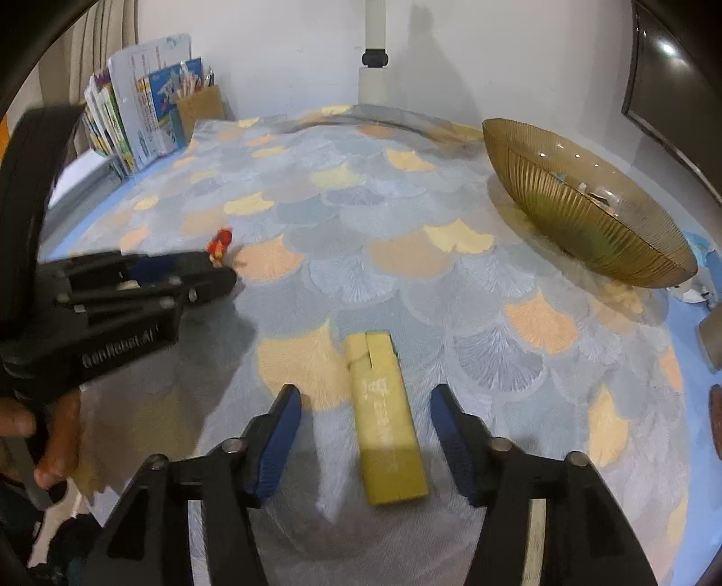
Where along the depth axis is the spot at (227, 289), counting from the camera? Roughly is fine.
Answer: Depth: 16 centimetres.
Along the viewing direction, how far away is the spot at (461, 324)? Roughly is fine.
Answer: The camera is 15 centimetres from the spot at (461, 324).
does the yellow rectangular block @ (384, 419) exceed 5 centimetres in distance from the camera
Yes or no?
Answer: Yes
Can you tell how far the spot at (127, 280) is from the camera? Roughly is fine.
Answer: The spot at (127, 280) sits about 12 centimetres away.
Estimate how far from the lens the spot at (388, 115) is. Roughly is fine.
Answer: It's about 31 centimetres away.
